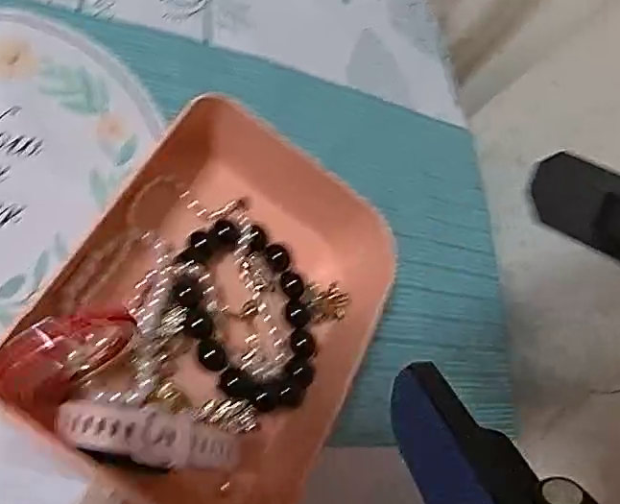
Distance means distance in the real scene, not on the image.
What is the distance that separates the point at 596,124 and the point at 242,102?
0.228 metres

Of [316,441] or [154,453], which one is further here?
[316,441]

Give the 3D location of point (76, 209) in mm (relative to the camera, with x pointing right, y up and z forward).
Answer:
(-110, 20, 264)

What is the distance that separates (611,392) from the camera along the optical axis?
1.081 ft

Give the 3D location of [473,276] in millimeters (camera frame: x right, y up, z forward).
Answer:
(112, -17, 391)

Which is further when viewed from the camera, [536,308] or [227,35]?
[536,308]

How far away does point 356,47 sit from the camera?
0.415 meters

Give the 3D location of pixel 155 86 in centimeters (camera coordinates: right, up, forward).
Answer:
(-8.4, 9.2, 31.3)

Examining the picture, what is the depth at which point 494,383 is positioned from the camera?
36.8 centimetres

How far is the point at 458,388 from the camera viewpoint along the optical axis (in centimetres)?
35.0

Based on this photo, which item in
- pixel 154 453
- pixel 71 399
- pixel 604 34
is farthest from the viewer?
pixel 604 34

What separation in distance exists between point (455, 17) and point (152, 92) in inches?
12.91

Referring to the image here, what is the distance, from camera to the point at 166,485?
0.762 ft

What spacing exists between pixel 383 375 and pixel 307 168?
0.399ft

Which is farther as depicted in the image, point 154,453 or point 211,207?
point 211,207

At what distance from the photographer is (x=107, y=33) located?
0.309 metres

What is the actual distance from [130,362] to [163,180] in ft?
0.309

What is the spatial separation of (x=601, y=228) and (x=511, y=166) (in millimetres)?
302

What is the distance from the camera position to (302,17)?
39.8 centimetres

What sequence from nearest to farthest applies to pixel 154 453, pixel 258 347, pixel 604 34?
pixel 154 453, pixel 258 347, pixel 604 34

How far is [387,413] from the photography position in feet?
1.039

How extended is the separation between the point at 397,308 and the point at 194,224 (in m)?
0.131

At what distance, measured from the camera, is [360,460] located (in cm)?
29.8
